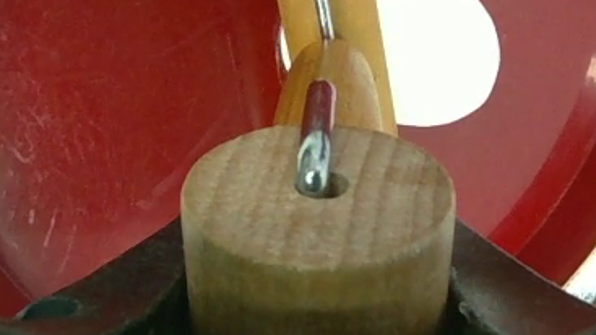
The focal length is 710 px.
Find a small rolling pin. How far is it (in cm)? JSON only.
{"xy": [319, 200], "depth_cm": 8.8}
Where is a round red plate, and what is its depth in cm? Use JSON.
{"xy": [80, 13], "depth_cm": 20.3}
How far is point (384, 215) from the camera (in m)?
0.085
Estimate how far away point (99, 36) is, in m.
0.208
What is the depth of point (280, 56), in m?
0.238
